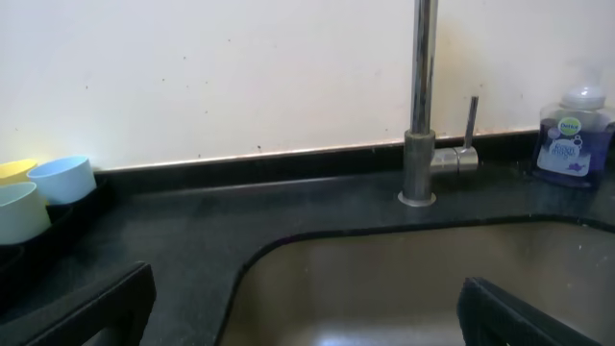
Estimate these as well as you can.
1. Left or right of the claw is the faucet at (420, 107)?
Easy: right.
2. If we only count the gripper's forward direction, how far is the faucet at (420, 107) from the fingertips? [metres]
0.297 m along the approach axis.
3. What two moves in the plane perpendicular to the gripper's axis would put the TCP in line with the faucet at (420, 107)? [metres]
Go 0.129 m right and 0.027 m down.
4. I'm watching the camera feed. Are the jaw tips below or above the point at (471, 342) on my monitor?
The jaw tips appear above the point at (471, 342) in the 2D image.
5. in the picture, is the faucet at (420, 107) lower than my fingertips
No.
